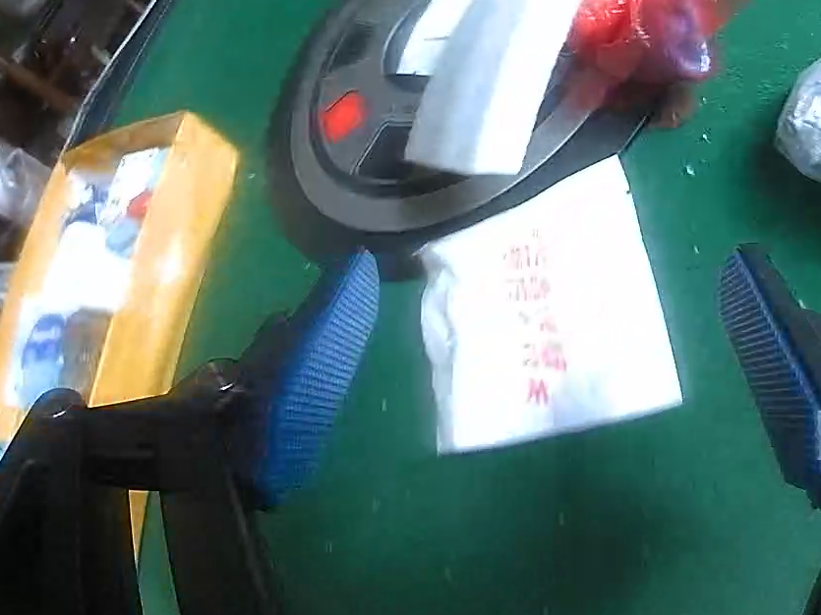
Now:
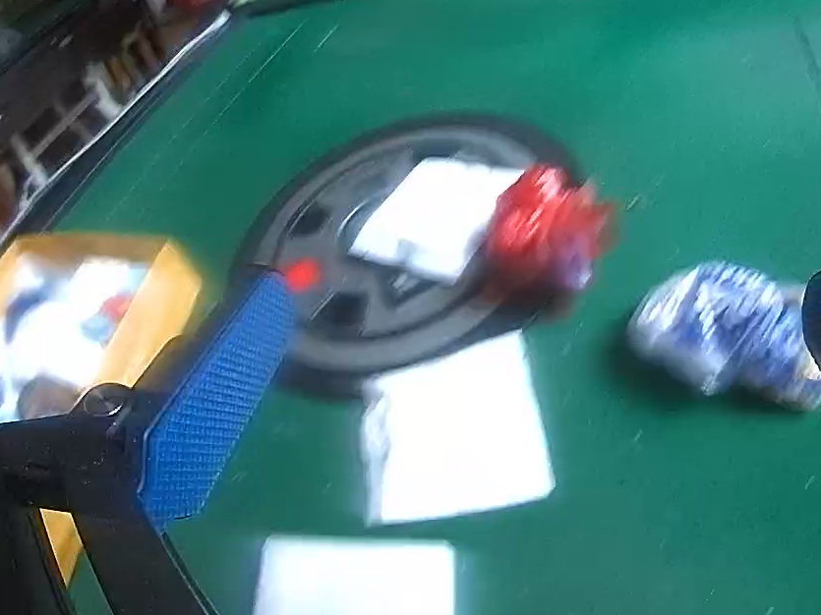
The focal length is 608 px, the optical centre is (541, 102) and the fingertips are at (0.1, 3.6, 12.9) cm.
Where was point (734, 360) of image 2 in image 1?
out of view
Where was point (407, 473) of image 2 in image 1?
[482, 379]
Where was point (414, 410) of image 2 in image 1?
[486, 285]
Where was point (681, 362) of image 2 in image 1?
out of view
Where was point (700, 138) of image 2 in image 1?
out of view
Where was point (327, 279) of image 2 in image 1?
[373, 115]
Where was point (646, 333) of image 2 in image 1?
[807, 138]
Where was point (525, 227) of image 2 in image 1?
out of view
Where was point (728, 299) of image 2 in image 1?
out of view
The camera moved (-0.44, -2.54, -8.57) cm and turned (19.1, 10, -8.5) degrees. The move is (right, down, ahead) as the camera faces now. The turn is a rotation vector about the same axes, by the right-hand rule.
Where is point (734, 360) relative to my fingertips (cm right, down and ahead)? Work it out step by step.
Match in image 1: out of view, so can't triangulate
Depth by eye ~ 21.1 cm
Right of the camera ~ 7.5 cm
Down from the camera ~ 9.9 cm
Offset = (right, down, depth) - fingertips = (7.5, 9.9, 21.1) - (0.1, 3.6, 12.9) = (7.4, 6.3, 8.2) cm
Between the fingers? no
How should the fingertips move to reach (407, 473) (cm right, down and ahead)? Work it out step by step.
Match in image 1: (482, 379)
Lens distortion: too large to triangulate
Depth by eye ~ 21.4 cm
Right of the camera ~ -5.6 cm
Down from the camera ~ 15.4 cm
Offset = (right, down, depth) - fingertips = (-5.6, 15.4, 21.4) - (0.1, 3.6, 12.9) = (-5.7, 11.8, 8.5) cm
Between the fingers? no
